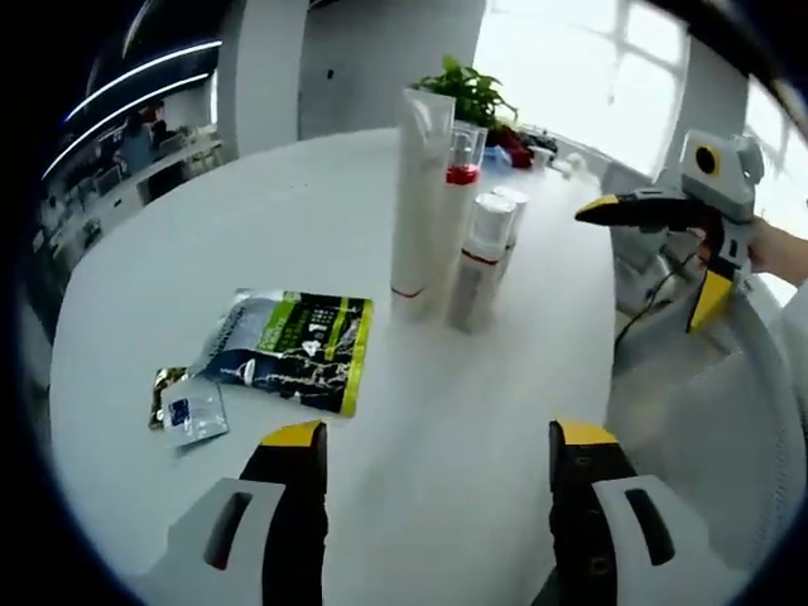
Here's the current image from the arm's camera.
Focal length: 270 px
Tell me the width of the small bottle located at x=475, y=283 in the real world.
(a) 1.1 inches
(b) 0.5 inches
(a) 1.1 inches
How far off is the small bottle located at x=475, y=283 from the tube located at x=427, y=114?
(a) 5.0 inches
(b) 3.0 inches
(a) 5.0 inches
